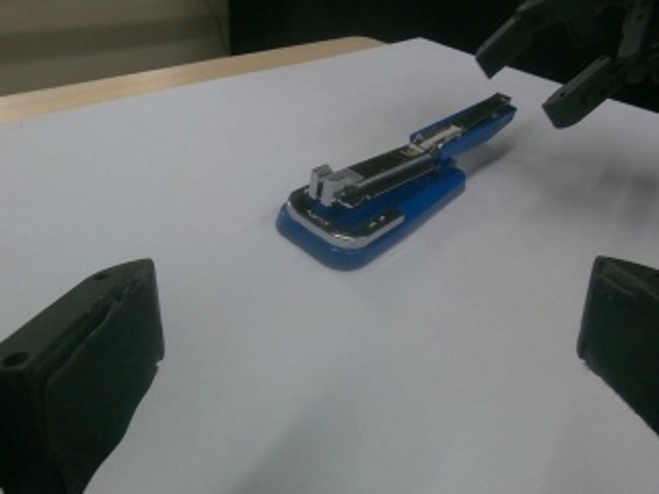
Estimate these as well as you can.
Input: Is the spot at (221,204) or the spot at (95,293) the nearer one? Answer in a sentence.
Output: In the comparison between the spot at (221,204) and the spot at (95,293), the closer to the camera is the spot at (95,293).
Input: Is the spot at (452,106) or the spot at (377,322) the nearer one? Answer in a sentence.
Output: In the comparison between the spot at (452,106) and the spot at (377,322), the closer to the camera is the spot at (377,322).
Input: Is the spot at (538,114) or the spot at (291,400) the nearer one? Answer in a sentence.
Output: In the comparison between the spot at (538,114) and the spot at (291,400), the closer to the camera is the spot at (291,400).
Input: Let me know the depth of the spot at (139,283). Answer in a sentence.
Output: The z-distance from the camera to the spot at (139,283) is 0.082 meters.
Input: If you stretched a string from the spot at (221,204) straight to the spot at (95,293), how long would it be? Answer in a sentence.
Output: The spot at (221,204) and the spot at (95,293) sit about 0.185 meters from each other.
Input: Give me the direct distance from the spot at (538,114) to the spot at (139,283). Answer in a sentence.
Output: The actual distance between the spot at (538,114) and the spot at (139,283) is close to 0.444 meters.
